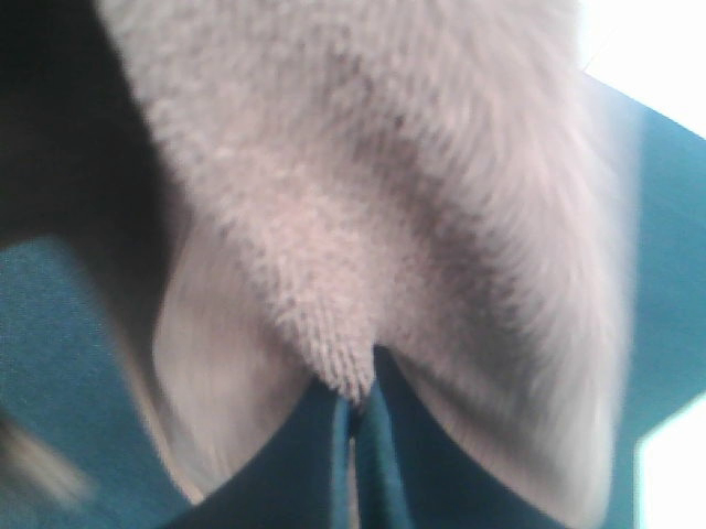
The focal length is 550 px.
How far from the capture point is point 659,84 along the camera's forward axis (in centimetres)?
71.1

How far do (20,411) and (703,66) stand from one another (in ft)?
2.600

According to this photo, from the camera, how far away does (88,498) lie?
253 mm

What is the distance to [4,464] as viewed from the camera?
0.246 metres

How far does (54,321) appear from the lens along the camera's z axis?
28.8 centimetres

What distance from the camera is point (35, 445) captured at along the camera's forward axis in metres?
0.255

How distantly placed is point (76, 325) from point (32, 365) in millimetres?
28

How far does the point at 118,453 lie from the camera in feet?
0.879

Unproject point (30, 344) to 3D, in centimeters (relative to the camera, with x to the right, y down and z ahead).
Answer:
(-16.1, 4.9, 27.7)

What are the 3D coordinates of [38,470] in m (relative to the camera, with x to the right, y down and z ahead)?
(-0.142, 0.101, 0.251)

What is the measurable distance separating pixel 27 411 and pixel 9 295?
62 mm

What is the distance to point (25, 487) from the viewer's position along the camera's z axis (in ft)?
0.803

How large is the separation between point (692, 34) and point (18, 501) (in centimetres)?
78.9

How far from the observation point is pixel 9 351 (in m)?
0.272
